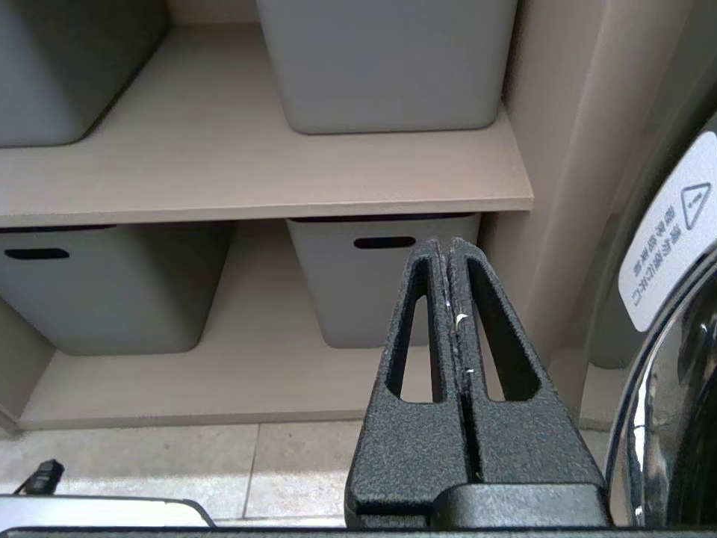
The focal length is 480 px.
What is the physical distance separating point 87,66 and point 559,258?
54.3 centimetres

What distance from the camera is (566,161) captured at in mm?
355

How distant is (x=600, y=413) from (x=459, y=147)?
30.5 cm

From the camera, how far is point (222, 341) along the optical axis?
0.86 meters

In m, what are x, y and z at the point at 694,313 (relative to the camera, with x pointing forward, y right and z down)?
(0.198, 0.147, 0.020)

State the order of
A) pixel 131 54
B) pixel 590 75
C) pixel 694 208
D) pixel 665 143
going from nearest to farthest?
pixel 694 208 → pixel 665 143 → pixel 590 75 → pixel 131 54

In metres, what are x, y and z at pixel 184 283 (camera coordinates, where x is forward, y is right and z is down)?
(0.793, -0.270, 0.023)

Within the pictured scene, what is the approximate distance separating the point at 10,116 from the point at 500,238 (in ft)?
1.77

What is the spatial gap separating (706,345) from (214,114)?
0.55 metres

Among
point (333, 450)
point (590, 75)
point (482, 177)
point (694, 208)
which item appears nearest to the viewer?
point (694, 208)

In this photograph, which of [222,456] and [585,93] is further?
[222,456]

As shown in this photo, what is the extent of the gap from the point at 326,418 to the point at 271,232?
16.41 inches

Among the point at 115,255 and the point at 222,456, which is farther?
the point at 222,456

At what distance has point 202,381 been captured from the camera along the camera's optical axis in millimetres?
813

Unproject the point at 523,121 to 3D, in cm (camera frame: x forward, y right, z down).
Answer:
(46.3, 16.3, -14.5)

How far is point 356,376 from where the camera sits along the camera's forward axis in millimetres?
792

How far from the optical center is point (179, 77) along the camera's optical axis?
656 millimetres

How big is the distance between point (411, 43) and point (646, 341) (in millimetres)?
345

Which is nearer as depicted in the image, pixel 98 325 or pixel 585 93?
pixel 585 93

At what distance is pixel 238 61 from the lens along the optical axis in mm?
677

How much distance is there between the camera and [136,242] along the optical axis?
2.177ft

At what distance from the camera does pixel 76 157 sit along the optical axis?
547 mm

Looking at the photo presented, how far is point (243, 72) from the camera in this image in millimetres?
655
